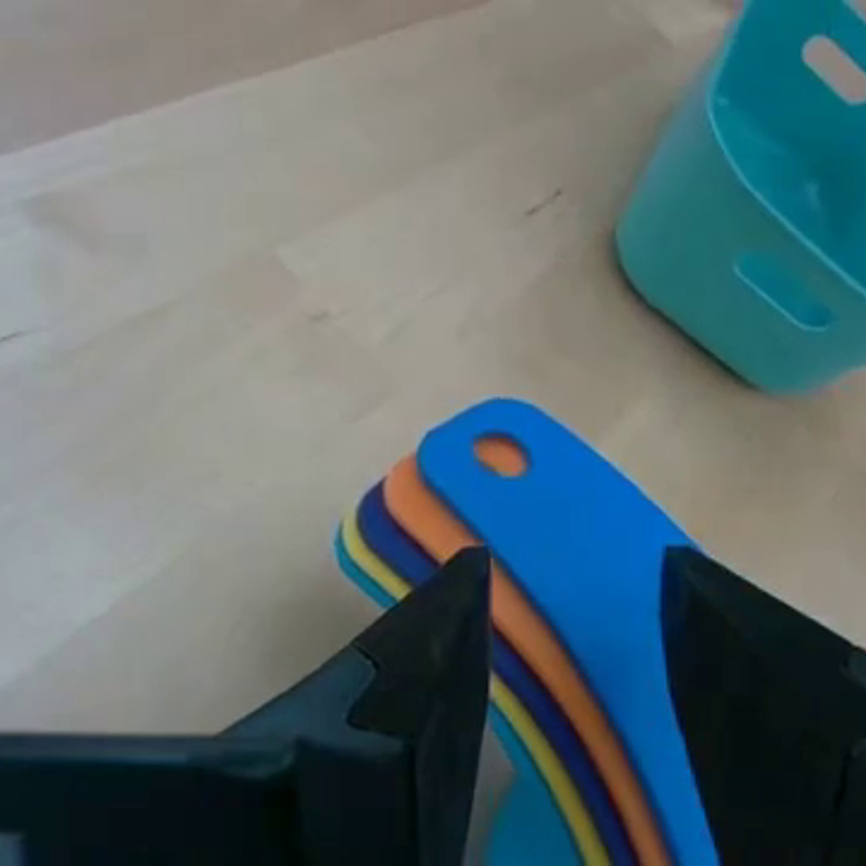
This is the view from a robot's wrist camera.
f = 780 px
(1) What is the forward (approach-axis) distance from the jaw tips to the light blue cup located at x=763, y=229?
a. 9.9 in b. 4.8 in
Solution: b.
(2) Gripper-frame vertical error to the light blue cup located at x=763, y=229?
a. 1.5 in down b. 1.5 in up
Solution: b.
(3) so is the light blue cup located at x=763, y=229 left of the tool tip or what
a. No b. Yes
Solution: a.
